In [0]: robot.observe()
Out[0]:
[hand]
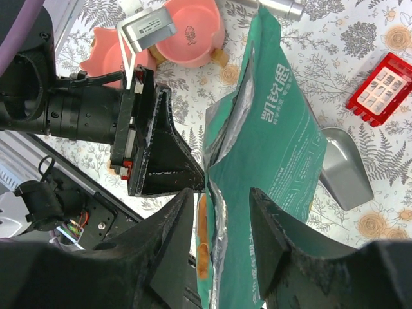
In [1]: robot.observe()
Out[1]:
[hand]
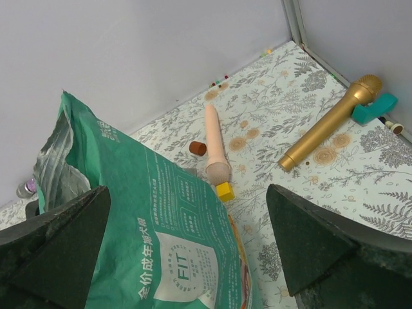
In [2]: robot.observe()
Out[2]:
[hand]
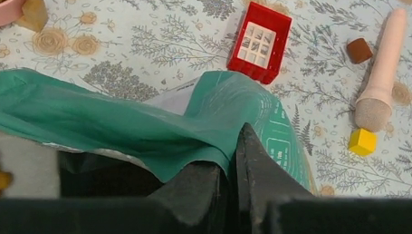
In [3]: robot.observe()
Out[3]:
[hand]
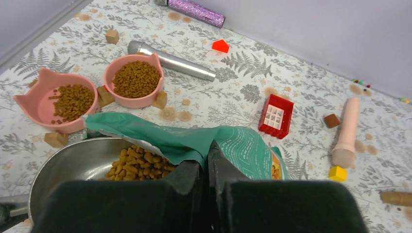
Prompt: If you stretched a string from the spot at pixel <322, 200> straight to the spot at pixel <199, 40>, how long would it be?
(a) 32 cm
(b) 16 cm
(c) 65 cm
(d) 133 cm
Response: (c)

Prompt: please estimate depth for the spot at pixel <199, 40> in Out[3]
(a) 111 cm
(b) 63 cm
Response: (b)

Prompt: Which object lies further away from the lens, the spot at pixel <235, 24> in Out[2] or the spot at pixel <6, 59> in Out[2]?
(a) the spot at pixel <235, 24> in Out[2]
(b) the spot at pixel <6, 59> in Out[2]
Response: (a)

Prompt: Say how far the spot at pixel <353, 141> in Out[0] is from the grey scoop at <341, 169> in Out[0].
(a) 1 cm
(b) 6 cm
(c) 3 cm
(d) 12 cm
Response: (b)

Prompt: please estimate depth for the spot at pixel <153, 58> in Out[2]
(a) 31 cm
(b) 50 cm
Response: (b)

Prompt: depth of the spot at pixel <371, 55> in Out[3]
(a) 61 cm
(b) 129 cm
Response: (a)

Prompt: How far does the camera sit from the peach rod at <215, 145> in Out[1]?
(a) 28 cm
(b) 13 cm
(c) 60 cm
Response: (c)

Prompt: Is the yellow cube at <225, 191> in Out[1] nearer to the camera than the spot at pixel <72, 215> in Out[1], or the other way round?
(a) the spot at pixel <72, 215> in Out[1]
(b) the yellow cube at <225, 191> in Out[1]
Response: (a)

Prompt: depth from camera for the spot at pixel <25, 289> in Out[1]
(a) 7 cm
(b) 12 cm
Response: (a)

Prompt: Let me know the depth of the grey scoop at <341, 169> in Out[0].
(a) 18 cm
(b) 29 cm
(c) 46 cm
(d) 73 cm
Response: (c)

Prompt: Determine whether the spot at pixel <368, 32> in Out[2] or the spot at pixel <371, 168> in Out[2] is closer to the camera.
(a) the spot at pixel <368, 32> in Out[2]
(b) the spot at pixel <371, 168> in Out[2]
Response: (b)

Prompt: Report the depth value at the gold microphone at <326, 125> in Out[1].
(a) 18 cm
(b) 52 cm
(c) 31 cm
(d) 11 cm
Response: (b)

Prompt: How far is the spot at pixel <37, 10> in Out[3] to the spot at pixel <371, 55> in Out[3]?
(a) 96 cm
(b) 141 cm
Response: (a)

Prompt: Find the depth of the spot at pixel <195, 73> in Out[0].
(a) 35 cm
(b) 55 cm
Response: (b)

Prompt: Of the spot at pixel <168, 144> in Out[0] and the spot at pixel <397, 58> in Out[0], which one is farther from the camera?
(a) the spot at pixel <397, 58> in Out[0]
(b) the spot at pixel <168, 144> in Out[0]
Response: (a)

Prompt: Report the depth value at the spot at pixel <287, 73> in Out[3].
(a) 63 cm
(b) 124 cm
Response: (a)

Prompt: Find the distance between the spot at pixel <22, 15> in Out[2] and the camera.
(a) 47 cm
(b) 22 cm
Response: (a)

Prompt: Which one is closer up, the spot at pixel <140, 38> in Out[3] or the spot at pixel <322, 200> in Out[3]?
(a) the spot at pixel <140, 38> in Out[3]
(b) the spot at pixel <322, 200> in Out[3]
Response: (b)

